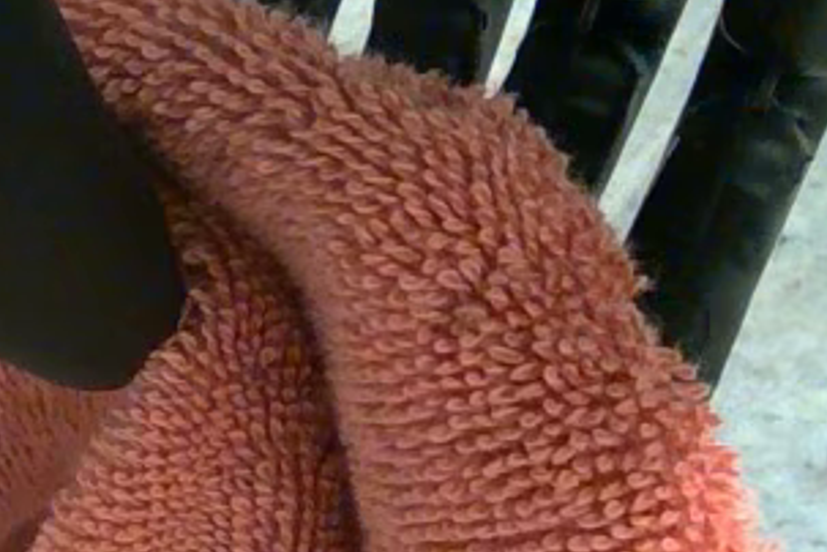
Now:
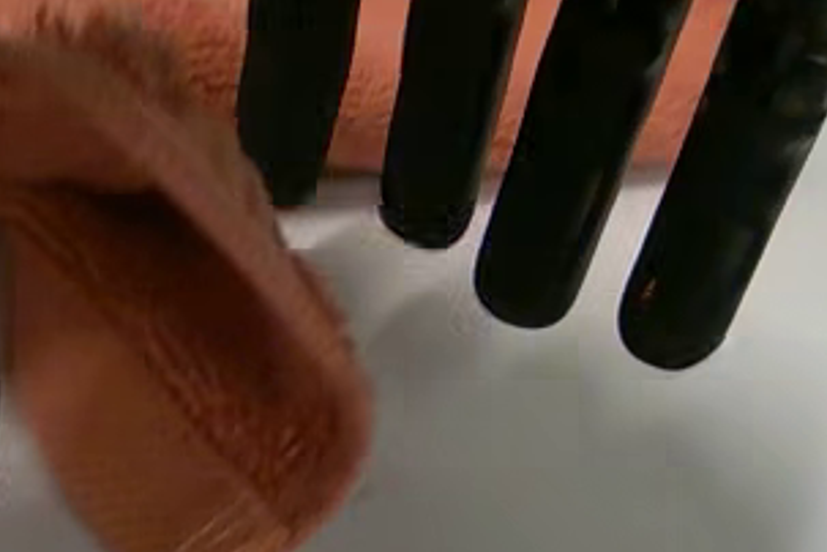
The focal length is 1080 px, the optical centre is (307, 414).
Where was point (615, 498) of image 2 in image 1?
out of view
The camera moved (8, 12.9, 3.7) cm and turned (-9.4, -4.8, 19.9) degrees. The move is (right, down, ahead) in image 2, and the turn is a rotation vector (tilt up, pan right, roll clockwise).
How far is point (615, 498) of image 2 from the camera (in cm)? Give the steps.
In image 1: out of view, so can't triangulate
Estimated depth: about 23.9 cm
